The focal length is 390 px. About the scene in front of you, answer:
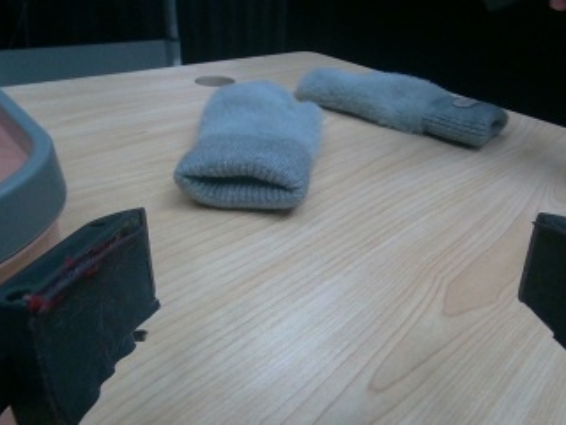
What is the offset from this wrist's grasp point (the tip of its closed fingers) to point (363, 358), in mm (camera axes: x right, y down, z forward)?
(19, 54, 48)

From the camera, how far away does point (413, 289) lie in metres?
0.197

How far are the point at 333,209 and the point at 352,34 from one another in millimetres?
610

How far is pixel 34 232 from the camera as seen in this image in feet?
0.313

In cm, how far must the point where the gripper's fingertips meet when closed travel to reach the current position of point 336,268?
9.8

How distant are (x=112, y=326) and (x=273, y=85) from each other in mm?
335

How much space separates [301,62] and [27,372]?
611 mm

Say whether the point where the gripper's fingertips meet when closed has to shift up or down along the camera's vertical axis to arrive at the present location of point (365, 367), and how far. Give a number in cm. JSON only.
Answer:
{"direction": "down", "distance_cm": 5.6}

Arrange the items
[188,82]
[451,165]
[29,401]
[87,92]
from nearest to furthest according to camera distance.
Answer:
[29,401] < [451,165] < [87,92] < [188,82]

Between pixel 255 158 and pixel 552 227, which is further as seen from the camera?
pixel 255 158

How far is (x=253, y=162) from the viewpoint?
0.231 m

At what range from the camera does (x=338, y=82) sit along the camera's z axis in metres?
0.414

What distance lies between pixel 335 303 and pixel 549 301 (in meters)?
0.114

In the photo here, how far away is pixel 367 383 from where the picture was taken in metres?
0.151

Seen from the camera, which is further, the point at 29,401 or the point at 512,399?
the point at 512,399

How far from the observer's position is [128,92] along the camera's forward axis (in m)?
0.434

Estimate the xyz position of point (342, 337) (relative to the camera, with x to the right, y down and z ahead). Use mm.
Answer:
(26, 55, 169)

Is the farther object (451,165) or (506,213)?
(451,165)

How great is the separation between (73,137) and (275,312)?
0.825ft

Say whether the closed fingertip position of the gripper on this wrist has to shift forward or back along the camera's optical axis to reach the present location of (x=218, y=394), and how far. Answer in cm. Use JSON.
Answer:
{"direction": "forward", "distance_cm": 3.2}

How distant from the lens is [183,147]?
323 mm

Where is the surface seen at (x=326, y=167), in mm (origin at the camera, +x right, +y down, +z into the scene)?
(35, -36, 307)

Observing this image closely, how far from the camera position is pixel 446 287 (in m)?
0.199

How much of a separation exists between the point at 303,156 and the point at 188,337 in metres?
0.138

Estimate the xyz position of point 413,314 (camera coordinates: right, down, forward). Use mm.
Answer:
(63, 49, 182)

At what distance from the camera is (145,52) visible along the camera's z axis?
1306mm

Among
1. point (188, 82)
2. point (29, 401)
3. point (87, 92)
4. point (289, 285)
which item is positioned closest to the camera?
point (29, 401)
